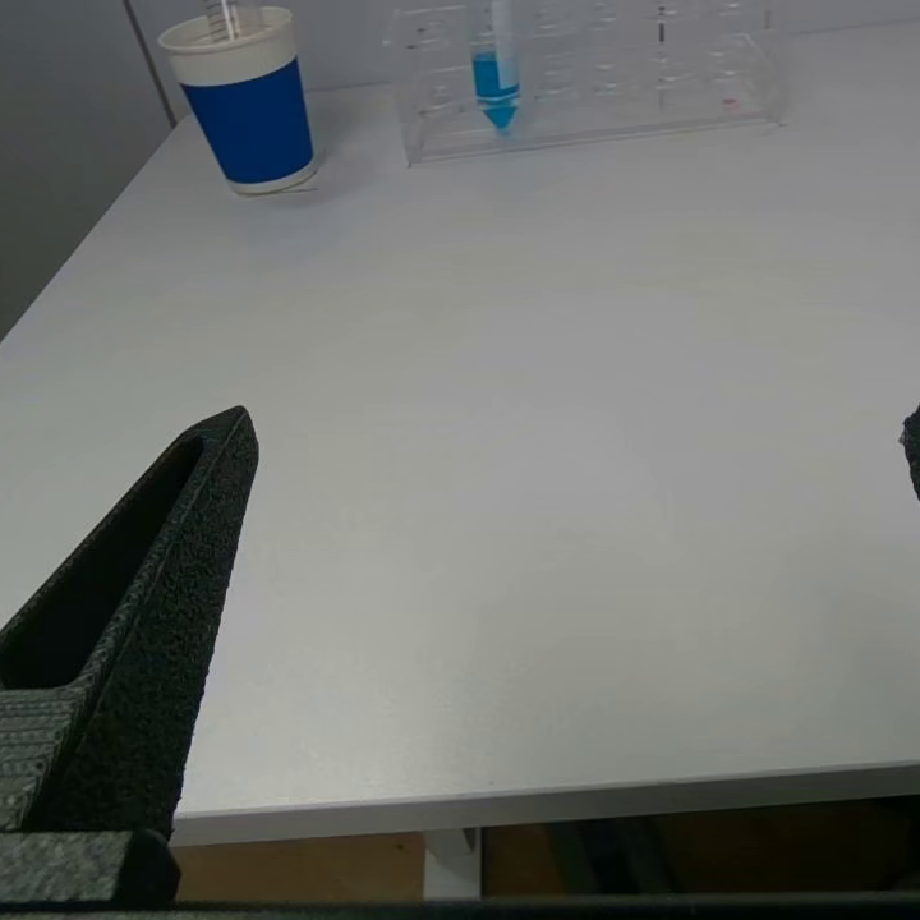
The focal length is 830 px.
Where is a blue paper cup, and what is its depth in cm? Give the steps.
Position in the image: (235, 72)
Opposite edges: (195, 116), (302, 85)
Apparent span = √((302 - 195)² + (116 - 85)²) = 111 px
Real span ≈ 6.5 cm
Depth = focal length × real span / apparent span = 830 × 6.5 / 111 = 48.6 cm
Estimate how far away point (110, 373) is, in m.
0.386
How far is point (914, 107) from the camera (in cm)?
50.1
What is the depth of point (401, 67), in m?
0.569
